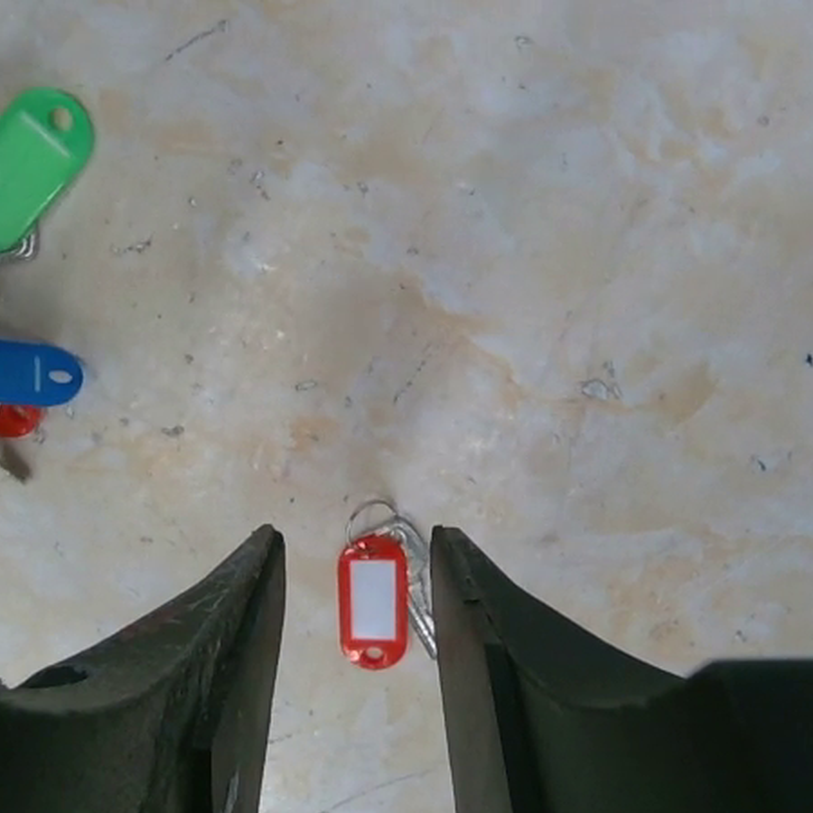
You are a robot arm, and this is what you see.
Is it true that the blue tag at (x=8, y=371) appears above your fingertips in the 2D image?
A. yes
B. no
A
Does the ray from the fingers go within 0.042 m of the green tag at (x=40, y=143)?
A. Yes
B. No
B
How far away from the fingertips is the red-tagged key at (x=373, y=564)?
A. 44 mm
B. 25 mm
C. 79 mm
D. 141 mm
C
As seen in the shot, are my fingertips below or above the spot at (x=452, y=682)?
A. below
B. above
B
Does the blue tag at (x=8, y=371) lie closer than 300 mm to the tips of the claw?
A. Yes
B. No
A
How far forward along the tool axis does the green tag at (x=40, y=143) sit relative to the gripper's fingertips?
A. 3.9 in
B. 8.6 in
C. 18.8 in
A
